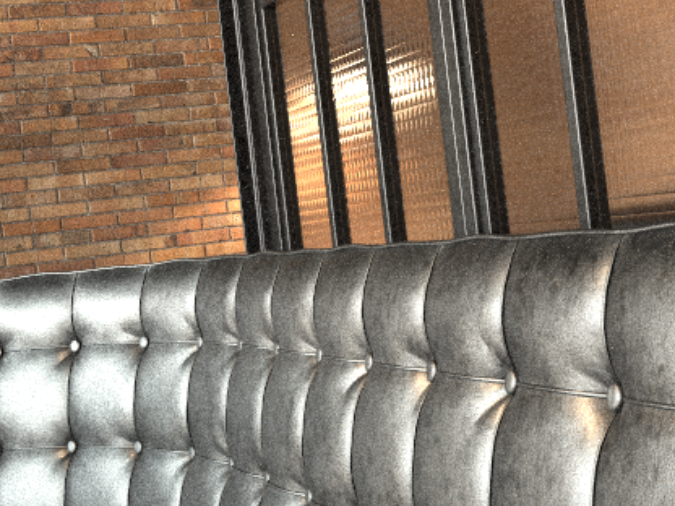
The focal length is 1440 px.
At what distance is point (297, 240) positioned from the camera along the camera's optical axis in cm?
332

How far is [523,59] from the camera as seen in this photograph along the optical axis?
2175 mm

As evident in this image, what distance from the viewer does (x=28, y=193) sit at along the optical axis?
7300 mm

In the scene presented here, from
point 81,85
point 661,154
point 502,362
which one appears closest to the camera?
point 502,362

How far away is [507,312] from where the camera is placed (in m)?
1.29

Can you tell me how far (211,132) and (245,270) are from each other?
557 centimetres

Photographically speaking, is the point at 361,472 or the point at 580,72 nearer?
the point at 361,472

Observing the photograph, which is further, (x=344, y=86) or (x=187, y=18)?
(x=187, y=18)

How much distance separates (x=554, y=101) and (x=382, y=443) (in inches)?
29.9

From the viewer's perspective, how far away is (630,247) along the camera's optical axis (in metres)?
1.11

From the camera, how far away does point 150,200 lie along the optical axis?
7.50 metres

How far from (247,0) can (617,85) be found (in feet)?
5.32

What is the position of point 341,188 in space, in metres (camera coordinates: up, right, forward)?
(0.13, 0.01, 3.01)

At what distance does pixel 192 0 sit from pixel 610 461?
6736mm

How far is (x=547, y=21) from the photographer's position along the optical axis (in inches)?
82.2

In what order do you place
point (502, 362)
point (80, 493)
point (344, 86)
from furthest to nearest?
1. point (344, 86)
2. point (80, 493)
3. point (502, 362)

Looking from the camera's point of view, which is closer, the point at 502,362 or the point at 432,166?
the point at 502,362

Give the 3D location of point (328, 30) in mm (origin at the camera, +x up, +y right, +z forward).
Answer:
(462, -18, 2970)

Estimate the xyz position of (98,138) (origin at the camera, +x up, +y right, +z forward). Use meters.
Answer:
(0.59, -1.21, 7.42)

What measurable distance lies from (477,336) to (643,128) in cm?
65

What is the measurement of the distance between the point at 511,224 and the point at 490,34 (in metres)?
0.30

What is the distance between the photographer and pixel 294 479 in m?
1.83

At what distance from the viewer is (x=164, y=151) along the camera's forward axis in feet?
24.7
